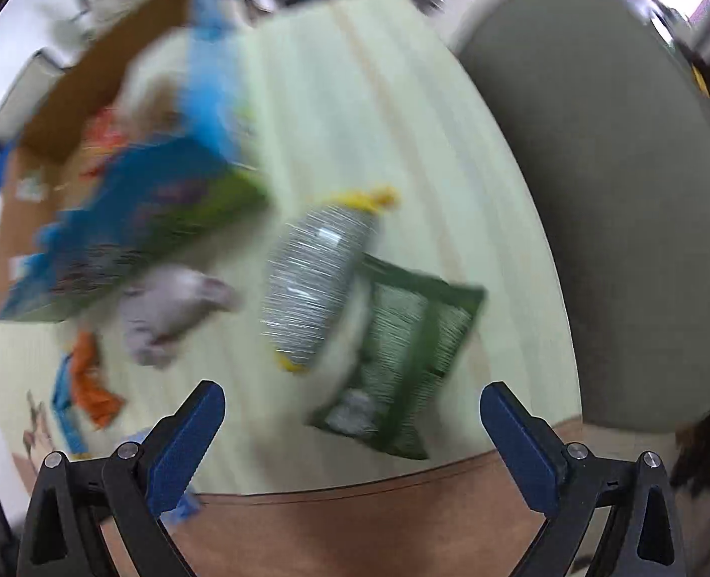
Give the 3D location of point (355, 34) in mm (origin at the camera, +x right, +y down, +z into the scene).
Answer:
(0, -233, 214)

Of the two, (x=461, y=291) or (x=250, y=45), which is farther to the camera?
(x=250, y=45)

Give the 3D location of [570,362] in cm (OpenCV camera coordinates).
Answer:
(15.8, 5.3, 18.3)

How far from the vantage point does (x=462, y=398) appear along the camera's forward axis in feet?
0.634

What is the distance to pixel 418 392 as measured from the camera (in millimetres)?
197

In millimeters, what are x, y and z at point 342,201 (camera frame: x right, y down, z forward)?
(-8, -59, 205)

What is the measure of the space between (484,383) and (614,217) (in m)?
0.175

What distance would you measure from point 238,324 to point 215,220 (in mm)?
77

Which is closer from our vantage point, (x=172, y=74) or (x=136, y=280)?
(x=172, y=74)

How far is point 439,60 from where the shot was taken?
0.203 m

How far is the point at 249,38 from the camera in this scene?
8.99 inches

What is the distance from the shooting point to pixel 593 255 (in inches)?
8.04

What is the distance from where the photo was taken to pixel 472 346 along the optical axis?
193mm

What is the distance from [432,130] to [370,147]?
0.049 metres

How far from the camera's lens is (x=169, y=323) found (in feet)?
0.679

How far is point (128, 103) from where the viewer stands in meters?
0.179

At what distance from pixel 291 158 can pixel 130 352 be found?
0.208 meters

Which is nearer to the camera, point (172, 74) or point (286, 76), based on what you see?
point (172, 74)

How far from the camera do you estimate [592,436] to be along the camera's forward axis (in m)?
0.182

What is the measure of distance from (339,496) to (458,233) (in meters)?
0.215

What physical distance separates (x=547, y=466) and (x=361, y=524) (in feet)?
0.683
